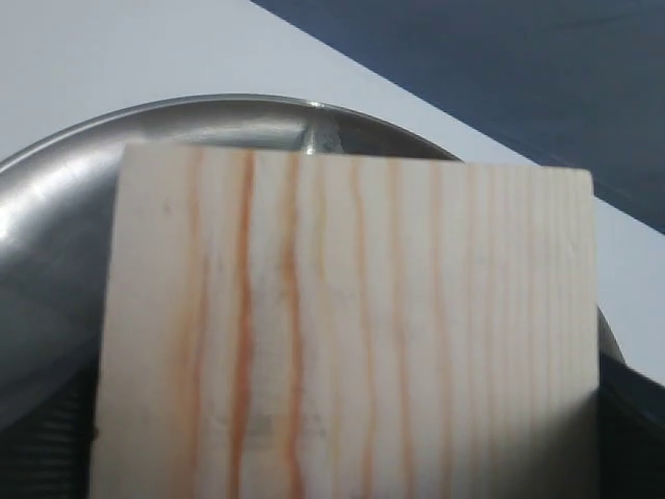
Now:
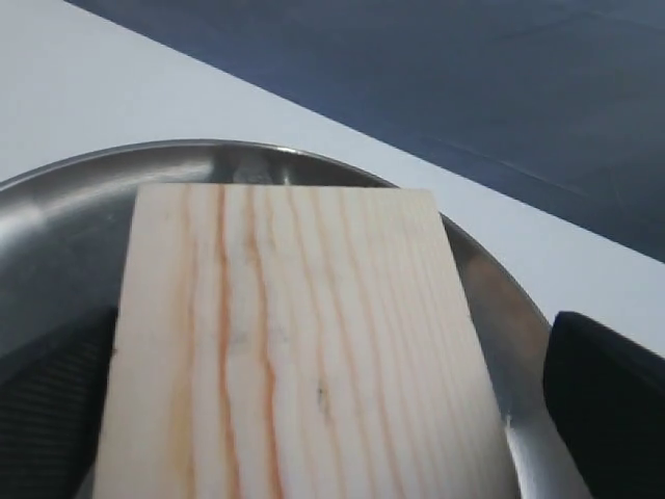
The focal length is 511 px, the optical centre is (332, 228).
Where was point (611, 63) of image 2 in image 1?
out of view
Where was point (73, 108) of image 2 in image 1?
[159, 53]
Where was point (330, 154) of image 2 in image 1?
[401, 123]
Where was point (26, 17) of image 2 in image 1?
out of view
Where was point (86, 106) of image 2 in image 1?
[172, 52]
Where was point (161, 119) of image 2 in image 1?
[241, 72]
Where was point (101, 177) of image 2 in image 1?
[186, 123]
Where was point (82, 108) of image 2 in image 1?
[168, 54]
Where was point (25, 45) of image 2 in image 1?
out of view
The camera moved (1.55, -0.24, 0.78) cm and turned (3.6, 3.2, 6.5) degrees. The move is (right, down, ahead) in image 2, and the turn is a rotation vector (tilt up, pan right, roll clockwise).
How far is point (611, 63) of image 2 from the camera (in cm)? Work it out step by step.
Same point in image 1: out of view, so can't triangulate
Depth by eye ~ 60.6 cm
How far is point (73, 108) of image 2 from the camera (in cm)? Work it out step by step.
Same point in image 1: (159, 53)
Lens distortion: small
With the camera's turn undone = (159, 53) rotated by (-3.6, -3.2, -6.5) degrees = (113, 107)
Disparity in x = 113 - 73 = 40 px
Pixels from centre = 113 - 332 = -219 px
Depth = (focal length * move right - pixels from centre * move ahead) / disparity = (511 * 1.55 - (-219) * 0.78) / 40 = (792.05 - (-170.82)) / 40 = 962.87 / 40 = 24.1 cm
